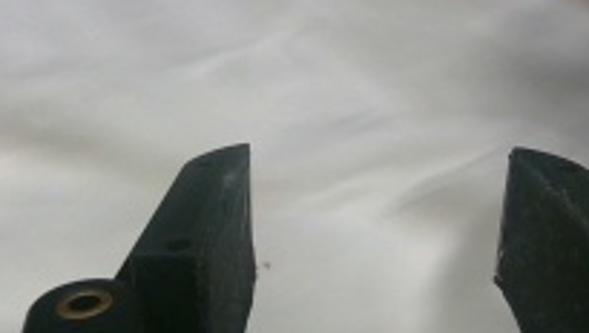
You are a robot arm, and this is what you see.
- Give the depth of point (464, 10) relative to the camera. I need it in millimetres. Just the number.
= 389
- Give the depth of point (79, 130) relative to the camera. I need it in millimetres. Just the number.
= 299
- Give the depth of point (578, 122) relative to the camera. I need it in millimetres. Just the number.
= 326
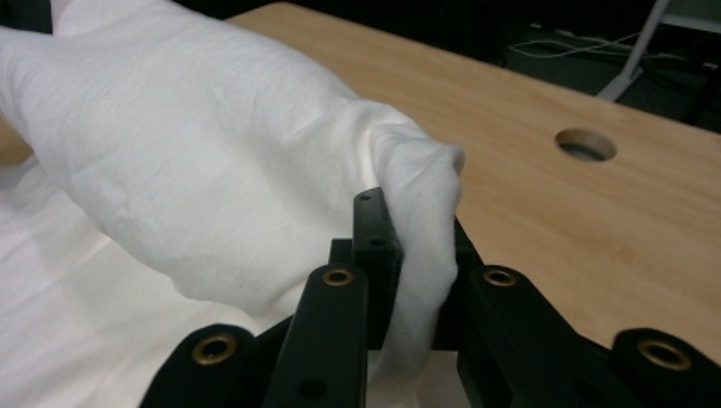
- Give the depth of point (609, 220) relative to the camera. I need it in millimetres. Just the number.
= 266
- Give the depth of point (701, 194) relative to the camera. I need it in millimetres. Just the number.
= 280
- Give the depth of point (233, 335) relative to the camera. I need it in millimetres. Just the number.
= 60
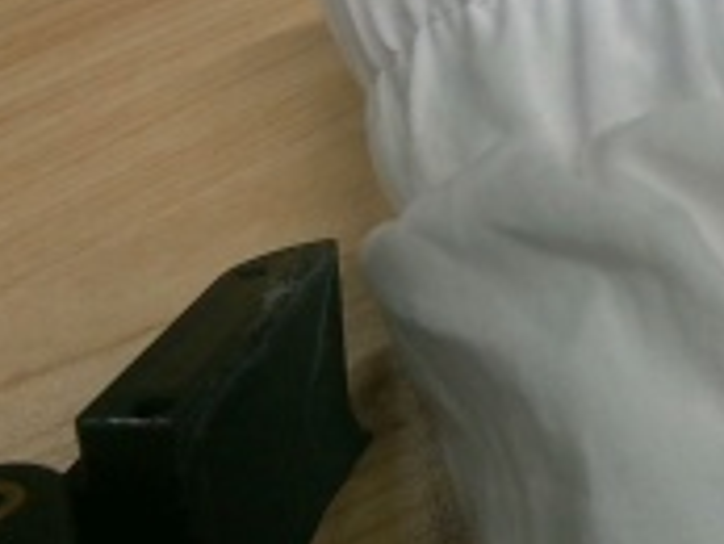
- Give the depth of point (613, 215) relative to the camera. I need it in millimetres. Just the number.
= 93
- Give the depth of point (474, 240) relative to the camera. I need it in millimetres. Just the number.
= 97
- Give the depth of point (642, 10) relative to the camera. I need it in millimetres. Just the number.
= 105
